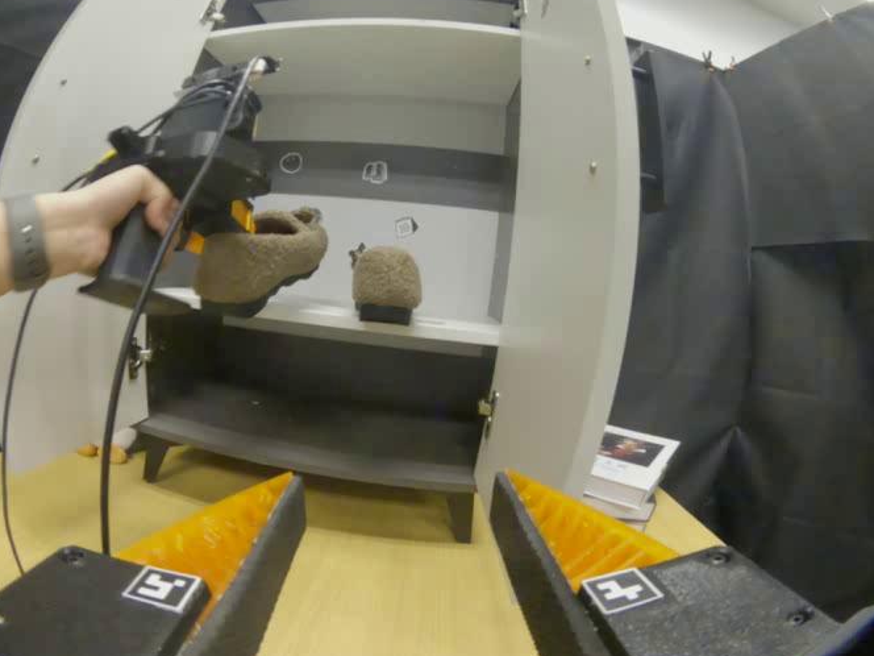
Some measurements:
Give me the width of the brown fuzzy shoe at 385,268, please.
6.7 cm

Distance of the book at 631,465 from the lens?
55.7 cm

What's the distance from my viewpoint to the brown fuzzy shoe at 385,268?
41.0 cm

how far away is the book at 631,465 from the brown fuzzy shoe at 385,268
52.5 cm

